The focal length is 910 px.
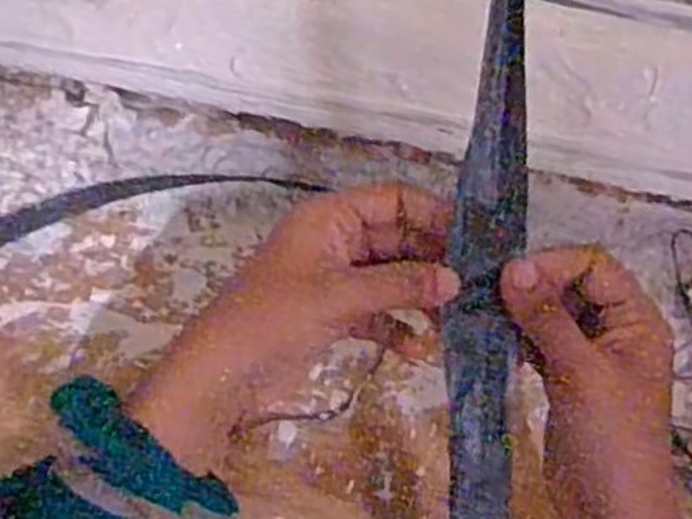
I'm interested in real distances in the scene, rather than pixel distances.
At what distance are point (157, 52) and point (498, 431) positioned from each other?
0.281 metres

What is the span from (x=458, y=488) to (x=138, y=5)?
31.5cm

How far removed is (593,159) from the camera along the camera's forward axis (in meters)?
0.490

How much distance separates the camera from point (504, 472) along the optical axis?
1.216 ft

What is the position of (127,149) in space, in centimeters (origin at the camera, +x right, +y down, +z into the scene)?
(-12.3, -6.2, 51.9)

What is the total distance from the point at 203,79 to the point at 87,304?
0.137m

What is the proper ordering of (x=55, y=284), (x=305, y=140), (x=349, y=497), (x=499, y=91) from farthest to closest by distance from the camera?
(x=305, y=140)
(x=55, y=284)
(x=349, y=497)
(x=499, y=91)

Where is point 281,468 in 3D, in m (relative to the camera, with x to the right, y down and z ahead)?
(-0.031, 0.102, 0.440)

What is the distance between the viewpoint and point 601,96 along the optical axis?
1.642 ft

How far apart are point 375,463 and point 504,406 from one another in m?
0.098

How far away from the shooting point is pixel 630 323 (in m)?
0.370

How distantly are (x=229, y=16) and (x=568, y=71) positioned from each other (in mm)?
189

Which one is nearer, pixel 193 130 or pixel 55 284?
pixel 55 284

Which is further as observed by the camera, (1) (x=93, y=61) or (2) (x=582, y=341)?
(1) (x=93, y=61)

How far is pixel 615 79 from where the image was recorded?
0.504 m

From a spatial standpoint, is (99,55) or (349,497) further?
(99,55)

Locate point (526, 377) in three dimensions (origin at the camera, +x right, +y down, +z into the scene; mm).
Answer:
(74, 48, 370)

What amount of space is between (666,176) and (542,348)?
17.1cm

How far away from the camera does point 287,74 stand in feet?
1.644

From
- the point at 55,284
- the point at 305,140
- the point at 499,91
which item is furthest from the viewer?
the point at 305,140

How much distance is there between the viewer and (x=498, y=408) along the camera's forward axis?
37.2 cm

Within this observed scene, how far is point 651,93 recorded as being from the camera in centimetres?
50.5

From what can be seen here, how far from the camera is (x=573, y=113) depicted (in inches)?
19.50
